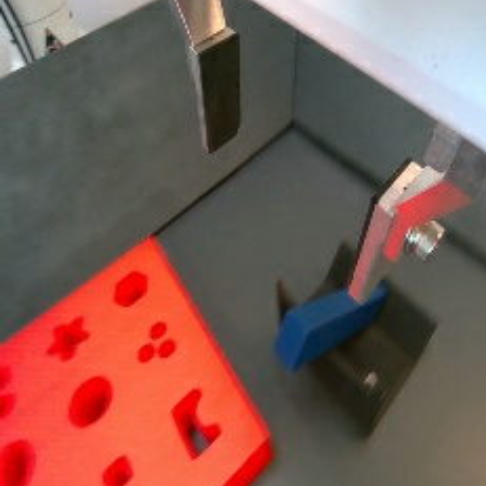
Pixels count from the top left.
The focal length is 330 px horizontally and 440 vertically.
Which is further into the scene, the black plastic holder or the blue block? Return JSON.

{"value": "black plastic holder"}

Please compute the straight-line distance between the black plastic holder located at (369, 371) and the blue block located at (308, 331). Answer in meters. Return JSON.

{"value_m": 0.131}

